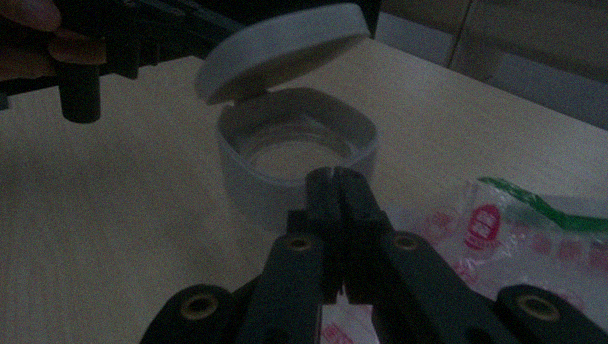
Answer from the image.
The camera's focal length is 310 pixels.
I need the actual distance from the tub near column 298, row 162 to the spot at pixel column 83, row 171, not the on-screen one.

Approx. 19.6 cm.

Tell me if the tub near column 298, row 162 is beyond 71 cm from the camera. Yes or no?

No.

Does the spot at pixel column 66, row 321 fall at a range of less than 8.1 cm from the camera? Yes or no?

No.

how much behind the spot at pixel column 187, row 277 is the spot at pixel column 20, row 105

Approx. 15.5 cm.

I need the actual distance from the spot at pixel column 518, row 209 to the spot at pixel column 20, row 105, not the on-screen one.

Approx. 49.9 cm.

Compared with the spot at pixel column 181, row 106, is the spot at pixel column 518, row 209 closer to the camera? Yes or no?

Yes.

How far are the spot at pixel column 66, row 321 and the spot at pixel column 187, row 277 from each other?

Approx. 7.0 cm.

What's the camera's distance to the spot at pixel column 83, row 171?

Approx. 28.0 cm.

